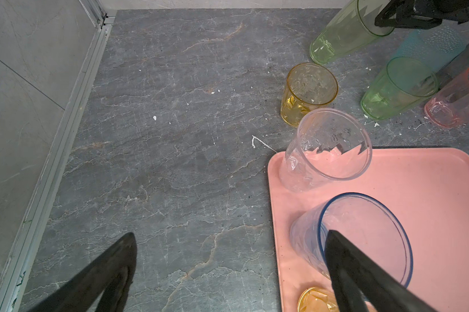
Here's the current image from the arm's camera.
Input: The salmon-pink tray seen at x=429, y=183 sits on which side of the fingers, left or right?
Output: My answer: right.
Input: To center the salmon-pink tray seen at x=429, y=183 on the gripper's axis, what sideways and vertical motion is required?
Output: It's 35.6 cm to the right and 13.3 cm down in the gripper's frame.
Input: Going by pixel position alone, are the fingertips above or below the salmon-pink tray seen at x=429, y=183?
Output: The fingertips appear below the salmon-pink tray seen at x=429, y=183 in the 2D image.
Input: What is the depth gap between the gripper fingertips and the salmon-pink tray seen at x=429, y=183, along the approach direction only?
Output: 20.0 cm ahead.
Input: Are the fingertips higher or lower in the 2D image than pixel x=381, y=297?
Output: In the 2D image, the fingertips appear higher than pixel x=381, y=297.
